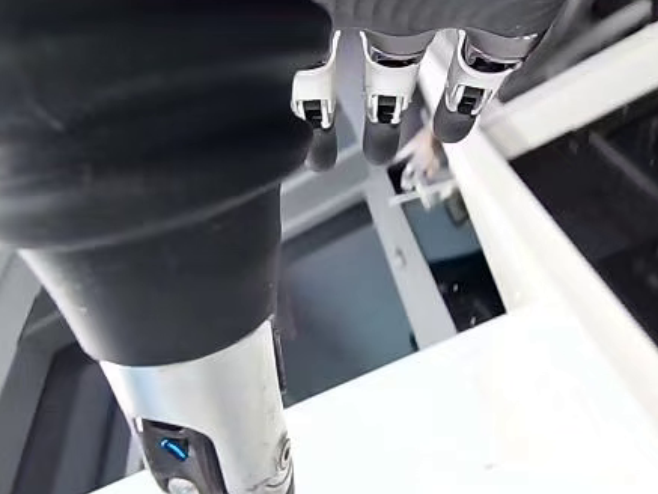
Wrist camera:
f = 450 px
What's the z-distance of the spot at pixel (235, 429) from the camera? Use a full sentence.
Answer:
The camera's distance to the spot at pixel (235, 429) comes out to 3.0 in.
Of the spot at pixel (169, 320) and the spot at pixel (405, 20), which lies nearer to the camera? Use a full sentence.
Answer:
Depth-wise, of the spot at pixel (169, 320) and the spot at pixel (405, 20), the nearer is the spot at pixel (169, 320).
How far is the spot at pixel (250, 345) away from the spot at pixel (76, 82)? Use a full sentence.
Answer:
The direct distance between the spot at pixel (250, 345) and the spot at pixel (76, 82) works out to 1.7 in.
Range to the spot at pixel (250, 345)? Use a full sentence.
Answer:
The picture puts the spot at pixel (250, 345) at a depth of 2.8 in.
